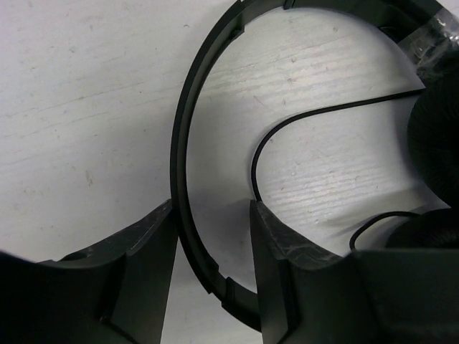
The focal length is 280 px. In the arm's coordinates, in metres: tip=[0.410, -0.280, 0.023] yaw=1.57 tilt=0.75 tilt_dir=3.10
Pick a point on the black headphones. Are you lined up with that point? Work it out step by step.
Black headphones: pixel (419, 25)
Spot straight below the gripper: (214, 204)
Error right in the picture ≈ 0.094 m
Error up in the picture ≈ 0.086 m
Picture right, in the arm's axes = (cos(yaw), sin(yaw)) = (cos(1.57), sin(1.57)) = (0.001, 1.000)
Picture up, in the arm's axes = (-sin(yaw), cos(yaw)) = (-1.000, 0.001)
Move = error right × picture right + error up × picture up = 0.094 × (0.001, 1.000) + 0.086 × (-1.000, 0.001) = (-0.086, 0.094) m
Goal = tip + move = (0.410, -0.280) + (-0.086, 0.094) = (0.324, -0.186) m
Length of the move = √((-0.086)² + 0.094²) = 0.127 m
Lined up (within 0.02 m)? 0.127 ≥ 0.02, so no
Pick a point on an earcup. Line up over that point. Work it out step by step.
Earcup: pixel (434, 229)
Spot straight below the gripper: (214, 204)
Error right in the picture ≈ 0.110 m
Error up in the picture ≈ -0.010 m
Picture right, in the arm's axes = (cos(yaw), sin(yaw)) = (cos(1.57), sin(1.57)) = (0.001, 1.000)
Picture up, in the arm's axes = (-sin(yaw), cos(yaw)) = (-1.000, 0.001)
Move = error right × picture right + error up × picture up = 0.110 × (0.001, 1.000) + (-0.010) × (-1.000, 0.001) = (0.010, 0.110) m
Goal = tip + move = (0.410, -0.280) + (0.010, 0.110) = (0.420, -0.170) m
Length of the move = √(0.010² + 0.110²) = 0.110 m
Lined up to begin with (within 0.02 m)? 0.110 ≥ 0.02, so no
